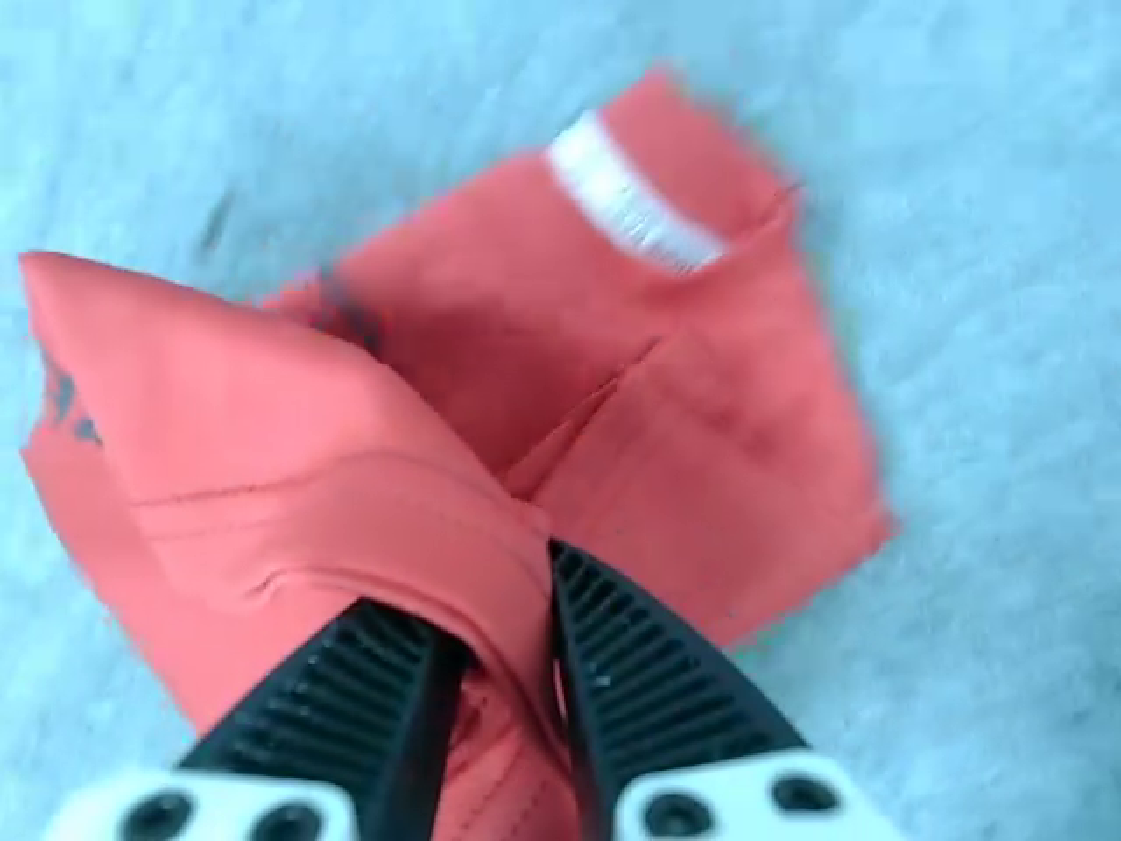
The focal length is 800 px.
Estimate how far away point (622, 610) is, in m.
0.11
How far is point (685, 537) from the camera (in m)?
0.20
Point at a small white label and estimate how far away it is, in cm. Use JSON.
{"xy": [622, 193], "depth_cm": 20.6}
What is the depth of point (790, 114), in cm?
21.9
